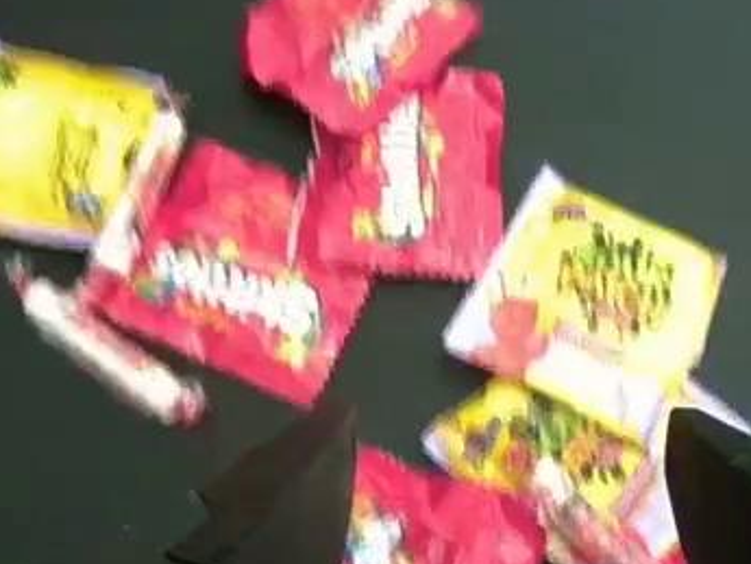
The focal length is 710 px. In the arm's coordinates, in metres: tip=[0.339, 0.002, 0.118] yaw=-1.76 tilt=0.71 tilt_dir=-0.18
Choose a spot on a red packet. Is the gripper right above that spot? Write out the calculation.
Red packet: at (353, 31)
Going straight down, the gripper lands at: (491, 499)
Error right in the image ≈ -0.051 m
Error up in the image ≈ 0.169 m
Image right, in the arm's axes = (cos(yaw), sin(yaw)) = (cos(-1.76), sin(-1.76)) = (-0.188, -0.982)
Image up, in the arm's axes = (-sin(yaw), cos(yaw)) = (0.982, -0.188)
Move = error right × image right + error up × image up = -0.051 × (-0.188, -0.982) + 0.169 × (0.982, -0.188) = (0.176, 0.018) m
New position = tip + move = (0.339, 0.002) + (0.176, 0.018) = (0.515, 0.020) m
Length of the move = √(0.176² + 0.018²) = 0.177 m
Lined up (within 0.02 m)? 0.177 ≥ 0.02, so no
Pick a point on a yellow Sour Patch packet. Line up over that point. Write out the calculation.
Yellow Sour Patch packet: at (508, 427)
Going straight down, the gripper lands at: (491, 499)
Error right in the image ≈ 0.006 m
Error up in the image ≈ 0.023 m
Image right, in the arm's axes = (cos(yaw), sin(yaw)) = (cos(-1.76), sin(-1.76)) = (-0.188, -0.982)
Image up, in the arm's axes = (-sin(yaw), cos(yaw)) = (0.982, -0.188)
Move = error right × image right + error up × image up = 0.006 × (-0.188, -0.982) + 0.023 × (0.982, -0.188) = (0.021, -0.010) m
New position = tip + move = (0.339, 0.002) + (0.021, -0.010) = (0.360, -0.008) m
Length of the move = √(0.021² + (-0.010)²) = 0.023 m
Lined up to begin with (within 0.02 m)? 0.023 ≥ 0.02, so no
